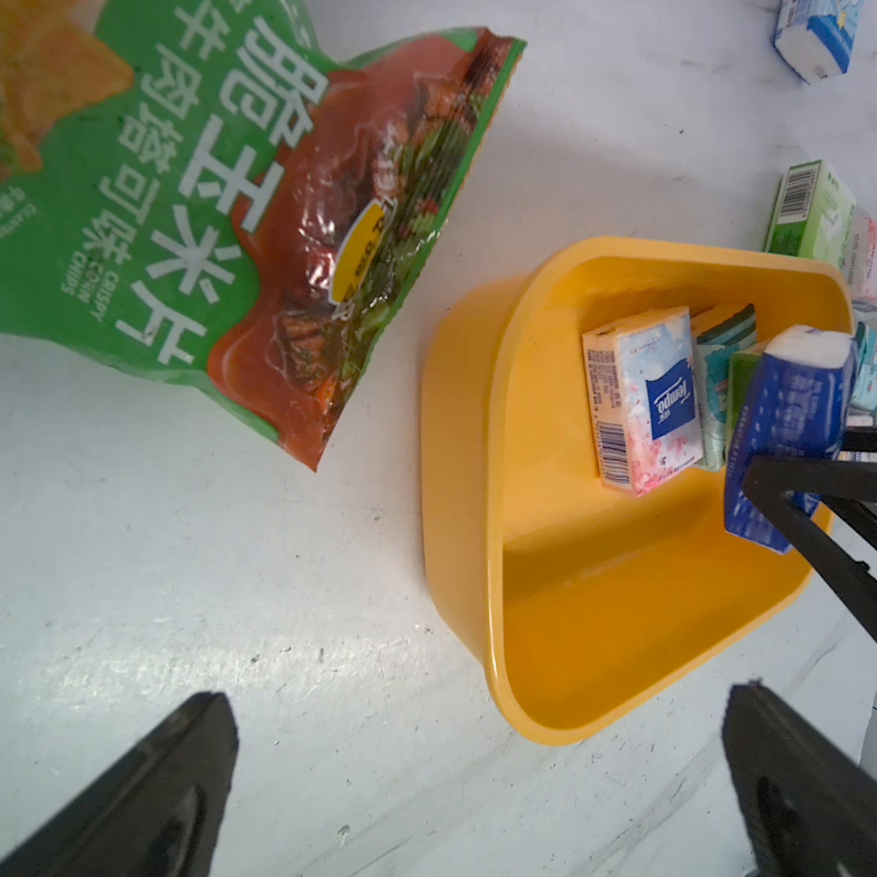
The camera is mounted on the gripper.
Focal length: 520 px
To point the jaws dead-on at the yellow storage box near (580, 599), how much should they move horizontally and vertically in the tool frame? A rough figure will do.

In the gripper's frame, pointing the fingers straight at the yellow storage box near (580, 599) calls for a shift of 6 centimetres to the right and 11 centimetres down.

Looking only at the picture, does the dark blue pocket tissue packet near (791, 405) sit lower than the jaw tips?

No.

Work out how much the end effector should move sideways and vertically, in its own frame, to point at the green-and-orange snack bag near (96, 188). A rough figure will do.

Shift 7 centimetres to the left and 8 centimetres up.

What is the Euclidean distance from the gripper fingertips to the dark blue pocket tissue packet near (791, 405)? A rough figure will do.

17 centimetres from the fingertips.

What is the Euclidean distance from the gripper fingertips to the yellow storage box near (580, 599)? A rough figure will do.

18 centimetres from the fingertips.

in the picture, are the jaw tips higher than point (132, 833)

Yes.

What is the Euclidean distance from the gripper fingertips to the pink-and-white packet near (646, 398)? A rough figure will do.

17 centimetres from the fingertips.

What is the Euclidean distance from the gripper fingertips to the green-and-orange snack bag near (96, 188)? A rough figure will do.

12 centimetres from the fingertips.

